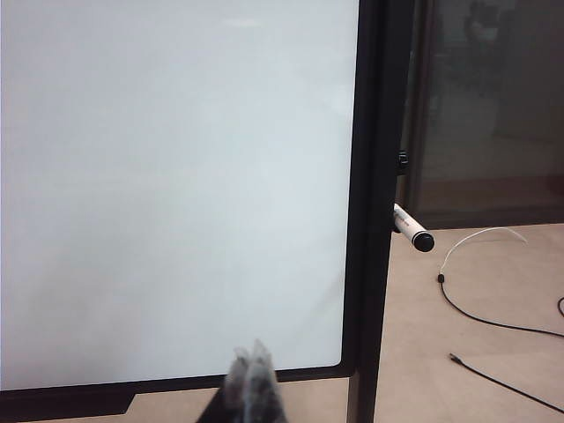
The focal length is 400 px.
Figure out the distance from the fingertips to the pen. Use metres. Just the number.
0.24
